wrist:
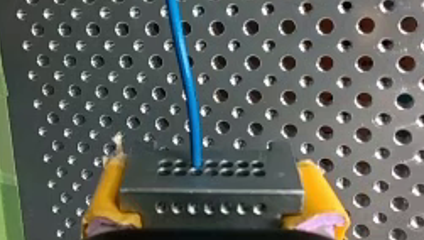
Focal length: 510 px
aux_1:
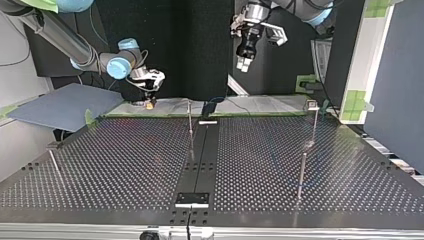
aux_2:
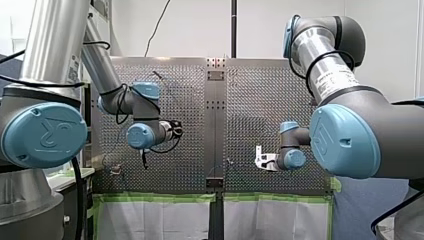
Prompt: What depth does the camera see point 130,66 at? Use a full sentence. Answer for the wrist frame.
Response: As far as I can tell, point 130,66 is 31.3 cm from the camera.

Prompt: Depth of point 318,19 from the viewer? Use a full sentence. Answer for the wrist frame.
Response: The distance between the lens and point 318,19 is 26.8 cm.

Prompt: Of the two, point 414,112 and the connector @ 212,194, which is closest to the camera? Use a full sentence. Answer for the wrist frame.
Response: Looking at point 414,112 and the connector @ 212,194, the camera sits closer to the connector @ 212,194.

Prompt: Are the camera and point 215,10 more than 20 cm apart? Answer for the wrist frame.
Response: yes

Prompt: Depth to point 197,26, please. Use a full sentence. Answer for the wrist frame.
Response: The depth of point 197,26 is 29.0 cm.

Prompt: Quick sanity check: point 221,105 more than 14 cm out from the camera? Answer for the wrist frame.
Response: yes

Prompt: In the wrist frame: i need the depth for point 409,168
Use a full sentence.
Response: The camera sees point 409,168 at a depth of 28.2 cm.

